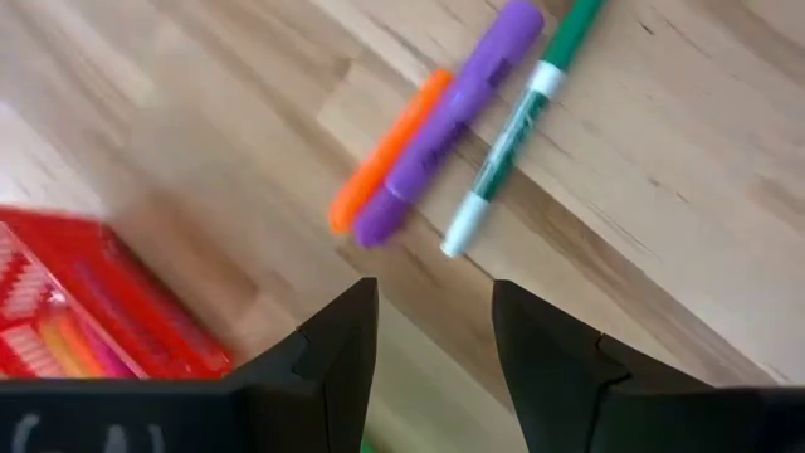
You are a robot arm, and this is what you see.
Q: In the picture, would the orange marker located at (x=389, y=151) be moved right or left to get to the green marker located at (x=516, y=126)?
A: right
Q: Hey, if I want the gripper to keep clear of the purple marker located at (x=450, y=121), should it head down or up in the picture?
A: down
